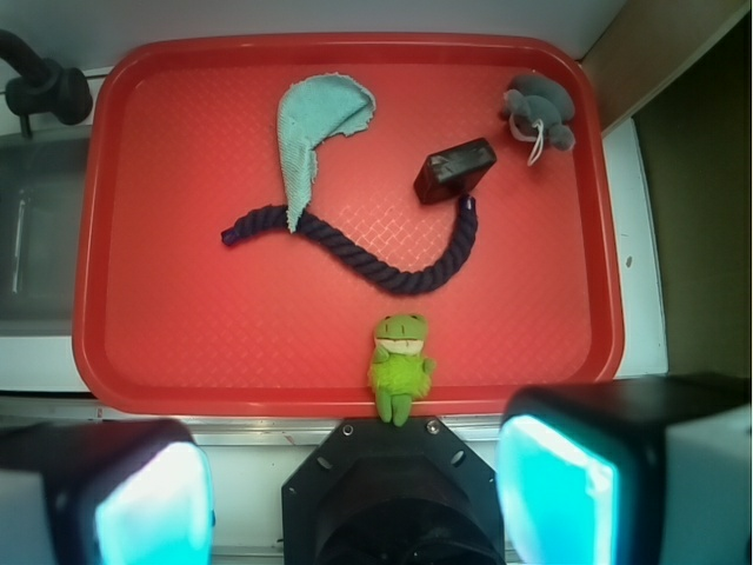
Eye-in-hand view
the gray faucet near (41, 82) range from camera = 10.9 inches
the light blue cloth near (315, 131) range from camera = 12.0 inches
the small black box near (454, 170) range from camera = 10.6 inches
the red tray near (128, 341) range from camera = 11.4 inches
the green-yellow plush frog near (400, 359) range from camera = 10.3 inches
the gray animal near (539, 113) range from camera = 11.0 inches
